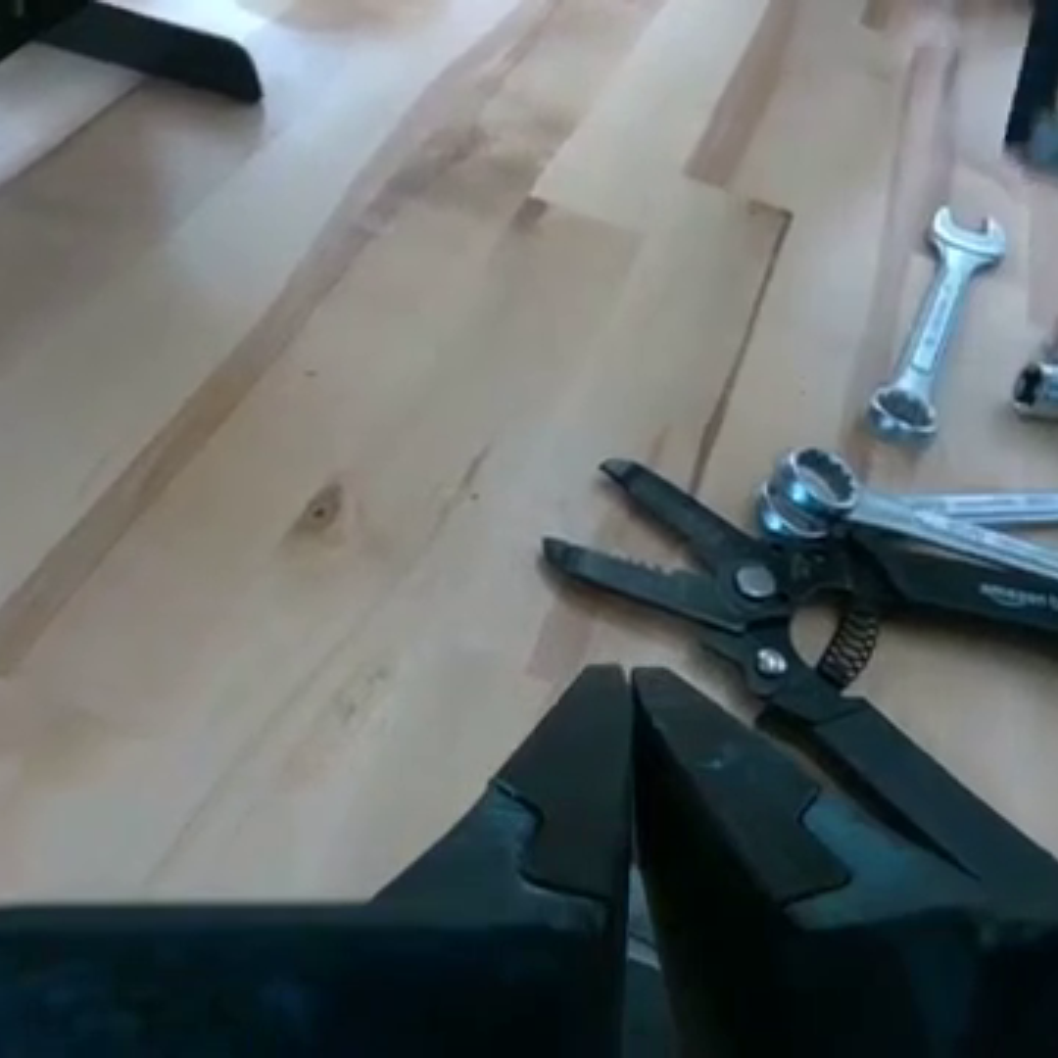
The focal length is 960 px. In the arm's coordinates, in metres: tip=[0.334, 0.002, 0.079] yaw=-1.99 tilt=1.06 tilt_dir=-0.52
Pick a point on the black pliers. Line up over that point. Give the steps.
Black pliers: pixel (742, 601)
Going straight down, the gripper lands at: (519, 945)
Offset right in the picture ≈ 0.050 m
Offset up in the picture ≈ 0.077 m
Picture right, in the arm's axes = (cos(yaw), sin(yaw)) = (cos(-1.99), sin(-1.99)) = (-0.407, -0.913)
Picture up, in the arm's axes = (-sin(yaw), cos(yaw)) = (0.913, -0.407)
Move = offset right · picture right + offset up · picture up = 0.050 · (-0.407, -0.913) + 0.077 · (0.913, -0.407) = (0.050, -0.077) m
Target = tip + move = (0.334, 0.002) + (0.050, -0.077) = (0.384, -0.075) m
Length of the move = √(0.050² + (-0.077)²) = 0.092 m
Lined up to begin with (within 0.02 m)? 0.092 ≥ 0.02, so no
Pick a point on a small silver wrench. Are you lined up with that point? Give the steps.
Small silver wrench: pixel (903, 415)
Going straight down, the gripper lands at: (519, 945)
Offset right in the picture ≈ 0.110 m
Offset up in the picture ≈ 0.153 m
Picture right, in the arm's axes = (cos(yaw), sin(yaw)) = (cos(-1.99), sin(-1.99)) = (-0.407, -0.913)
Picture up, in the arm's axes = (-sin(yaw), cos(yaw)) = (0.913, -0.407)
Move = offset right · picture right + offset up · picture up = 0.110 · (-0.407, -0.913) + 0.153 · (0.913, -0.407) = (0.095, -0.163) m
Target = tip + move = (0.334, 0.002) + (0.095, -0.163) = (0.429, -0.161) m
Length of the move = √(0.095² + (-0.163)²) = 0.189 m
Lined up (within 0.02 m)? 0.189 ≥ 0.02, so no
